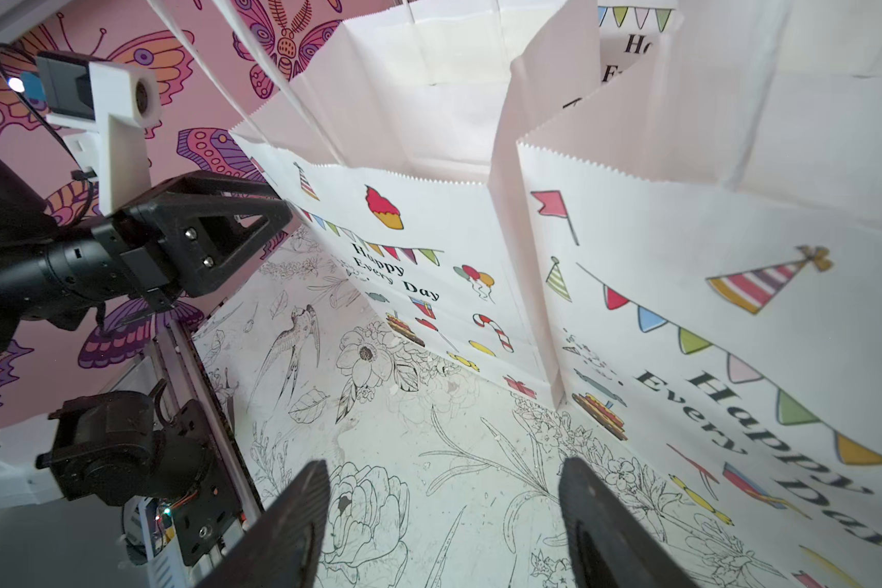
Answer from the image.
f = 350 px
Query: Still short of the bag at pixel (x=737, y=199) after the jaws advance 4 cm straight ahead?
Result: No.
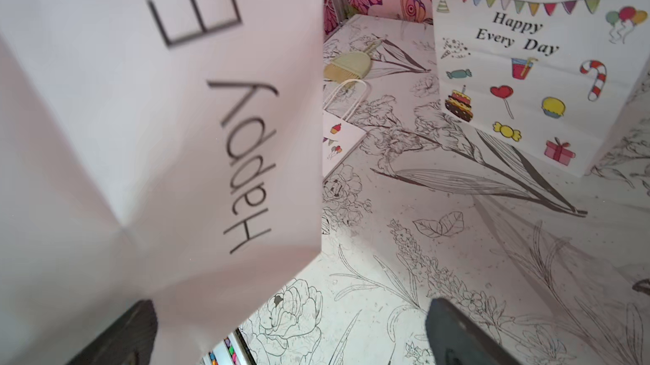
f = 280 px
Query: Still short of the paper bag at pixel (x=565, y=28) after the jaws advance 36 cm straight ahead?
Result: No.
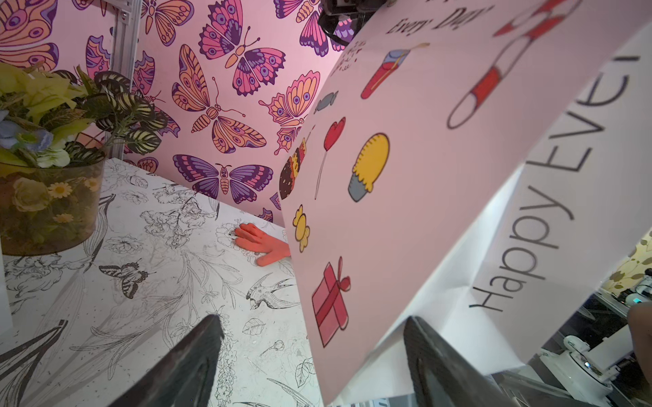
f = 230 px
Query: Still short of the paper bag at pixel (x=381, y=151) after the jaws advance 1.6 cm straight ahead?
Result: Yes.
